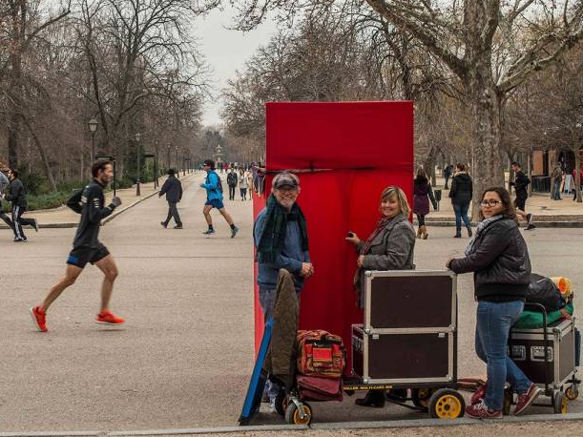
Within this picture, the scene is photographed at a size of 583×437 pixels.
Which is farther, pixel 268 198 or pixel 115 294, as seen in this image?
pixel 115 294

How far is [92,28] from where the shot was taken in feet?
197

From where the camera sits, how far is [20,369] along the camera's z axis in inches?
335

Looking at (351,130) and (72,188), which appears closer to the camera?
(351,130)

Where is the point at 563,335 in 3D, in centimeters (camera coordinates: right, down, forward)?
(189, 81, 684)

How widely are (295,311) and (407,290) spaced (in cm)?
77

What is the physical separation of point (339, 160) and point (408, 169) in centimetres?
53

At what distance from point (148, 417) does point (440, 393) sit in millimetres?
2058

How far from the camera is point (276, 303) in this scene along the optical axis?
6481 mm

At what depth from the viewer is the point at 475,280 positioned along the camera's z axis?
6660 millimetres

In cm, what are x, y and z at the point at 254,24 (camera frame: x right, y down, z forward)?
(-103, -538, 2705)

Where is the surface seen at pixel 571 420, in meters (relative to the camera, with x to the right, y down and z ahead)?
(1.88, 1.36, 6.59)

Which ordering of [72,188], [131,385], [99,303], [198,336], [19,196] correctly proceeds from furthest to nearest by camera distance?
[72,188] > [19,196] > [99,303] > [198,336] > [131,385]

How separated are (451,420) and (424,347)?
0.51m

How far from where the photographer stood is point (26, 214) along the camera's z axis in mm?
34018

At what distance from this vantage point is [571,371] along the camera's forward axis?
7.06 meters

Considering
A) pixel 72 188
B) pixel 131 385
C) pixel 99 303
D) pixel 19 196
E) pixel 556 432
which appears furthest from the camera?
pixel 72 188

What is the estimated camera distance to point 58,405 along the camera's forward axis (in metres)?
7.22

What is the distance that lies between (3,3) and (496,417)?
132 feet

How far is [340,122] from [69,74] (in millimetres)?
57942

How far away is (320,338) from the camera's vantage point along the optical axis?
655 cm

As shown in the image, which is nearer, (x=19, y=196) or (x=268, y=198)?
(x=268, y=198)

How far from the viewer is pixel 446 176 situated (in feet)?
244
